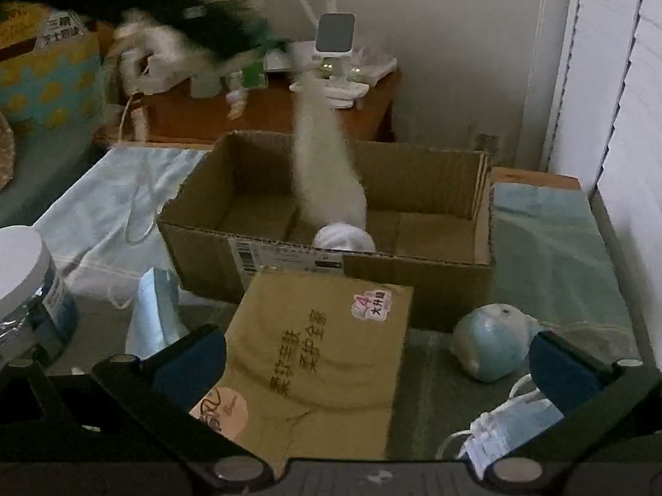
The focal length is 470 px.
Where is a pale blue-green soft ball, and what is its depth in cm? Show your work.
Location: (488, 343)
Edge pixels: (480, 381), (506, 304)
Apparent span = √((506 − 480)² + (381 − 304)²) = 81 px
Actual span ≈ 4.9 cm
Depth = focal length × actual span / apparent span = 470 × 4.9 / 81 = 28.4 cm
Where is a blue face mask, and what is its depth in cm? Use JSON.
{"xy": [501, 429], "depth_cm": 18.6}
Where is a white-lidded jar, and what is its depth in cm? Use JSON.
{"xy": [6, 289], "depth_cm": 23.2}
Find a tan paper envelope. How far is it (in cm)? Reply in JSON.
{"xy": [320, 372], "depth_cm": 21.6}
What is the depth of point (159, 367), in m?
0.096
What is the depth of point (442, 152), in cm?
37.8
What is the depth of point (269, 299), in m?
0.253
